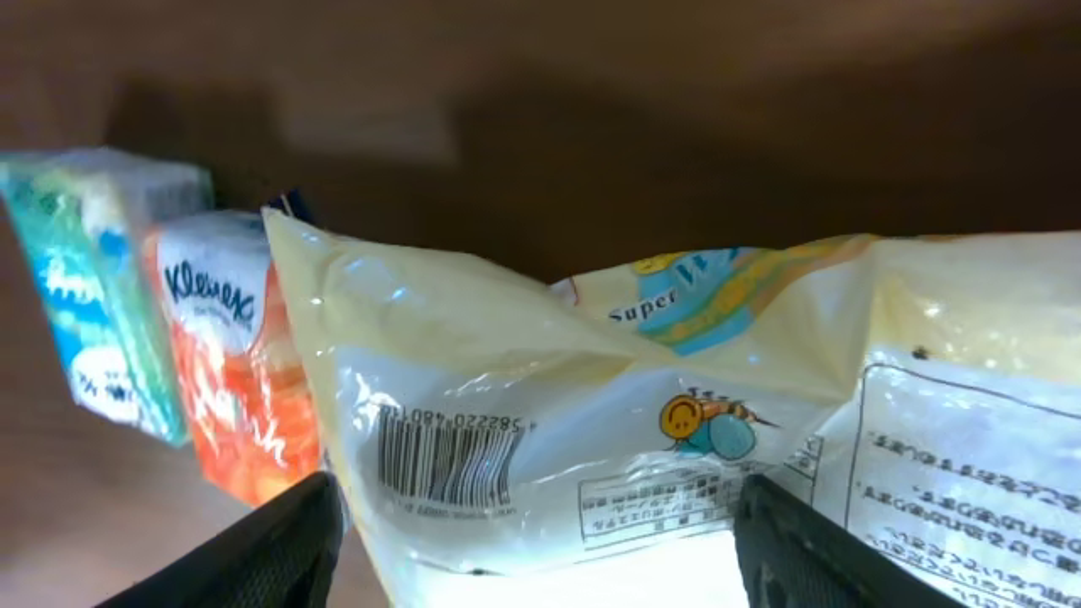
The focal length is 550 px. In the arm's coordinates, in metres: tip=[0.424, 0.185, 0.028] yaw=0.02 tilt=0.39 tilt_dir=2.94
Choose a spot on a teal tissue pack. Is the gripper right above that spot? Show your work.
Teal tissue pack: pixel (95, 304)
Going straight down, the gripper lands at: (534, 503)
Gap right in the picture ≈ -0.135 m
Gap up in the picture ≈ 0.014 m
Picture right, in the arm's axes = (cos(yaw), sin(yaw)) = (cos(0.02), sin(0.02)) = (1.000, 0.020)
Picture up, in the arm's axes = (-sin(yaw), cos(yaw)) = (-0.020, 1.000)
Move = gap right × picture right + gap up × picture up = -0.135 × (1.000, 0.020) + 0.014 × (-0.020, 1.000) = (-0.135, 0.011) m
New position = tip + move = (0.424, 0.185) + (-0.135, 0.011) = (0.289, 0.196) m
Length of the move = √((-0.135)² + 0.011²) = 0.135 m
Lined up (within 0.02 m)? 0.135 ≥ 0.02, so no
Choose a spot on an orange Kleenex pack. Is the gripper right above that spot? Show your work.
Orange Kleenex pack: pixel (227, 353)
Going straight down, the gripper lands at: (534, 503)
Gap right in the picture ≈ -0.084 m
Gap up in the picture ≈ 0.009 m
Picture right, in the arm's axes = (cos(yaw), sin(yaw)) = (cos(0.02), sin(0.02)) = (1.000, 0.020)
Picture up, in the arm's axes = (-sin(yaw), cos(yaw)) = (-0.020, 1.000)
Move = gap right × picture right + gap up × picture up = -0.084 × (1.000, 0.020) + 0.009 × (-0.020, 1.000) = (-0.084, 0.007) m
New position = tip + move = (0.424, 0.185) + (-0.084, 0.007) = (0.340, 0.192) m
Length of the move = √((-0.084)² + 0.007²) = 0.084 m
Lined up (within 0.02 m)? 0.084 ≥ 0.02, so no
